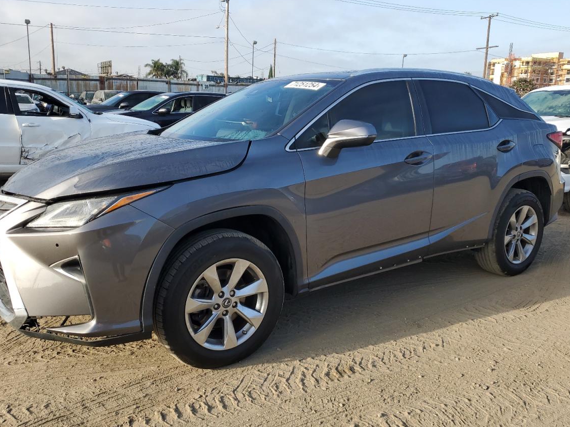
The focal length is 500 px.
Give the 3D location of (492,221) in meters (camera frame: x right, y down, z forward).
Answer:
(1.74, 0.06, 4.23)

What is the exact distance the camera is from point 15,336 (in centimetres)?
328

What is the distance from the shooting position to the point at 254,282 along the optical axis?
2909 mm

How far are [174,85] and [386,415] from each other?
111 feet

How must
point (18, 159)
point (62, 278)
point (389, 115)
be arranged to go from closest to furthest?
point (62, 278) < point (389, 115) < point (18, 159)

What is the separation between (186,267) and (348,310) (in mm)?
1581

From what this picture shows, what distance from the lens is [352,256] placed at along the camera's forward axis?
3.41 metres

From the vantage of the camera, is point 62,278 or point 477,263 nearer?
point 62,278

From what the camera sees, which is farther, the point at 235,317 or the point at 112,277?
the point at 235,317

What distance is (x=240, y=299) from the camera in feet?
9.50

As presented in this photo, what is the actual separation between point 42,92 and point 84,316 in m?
6.63

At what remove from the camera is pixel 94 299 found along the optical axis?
2.49 m

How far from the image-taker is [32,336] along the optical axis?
2621 millimetres

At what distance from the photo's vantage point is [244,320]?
117 inches

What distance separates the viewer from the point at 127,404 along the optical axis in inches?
103

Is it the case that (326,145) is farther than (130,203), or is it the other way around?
(326,145)

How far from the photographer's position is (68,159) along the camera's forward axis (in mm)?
2947

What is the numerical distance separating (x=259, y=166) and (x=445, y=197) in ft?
5.32

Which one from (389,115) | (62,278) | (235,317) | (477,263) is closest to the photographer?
(62,278)

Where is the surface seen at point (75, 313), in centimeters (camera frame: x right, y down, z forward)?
(-105, 50, 251)

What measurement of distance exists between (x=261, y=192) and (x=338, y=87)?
1.08m

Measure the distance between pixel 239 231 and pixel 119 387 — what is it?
1.08m

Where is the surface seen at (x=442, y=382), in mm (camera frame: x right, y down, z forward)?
(892, 960, 2873)
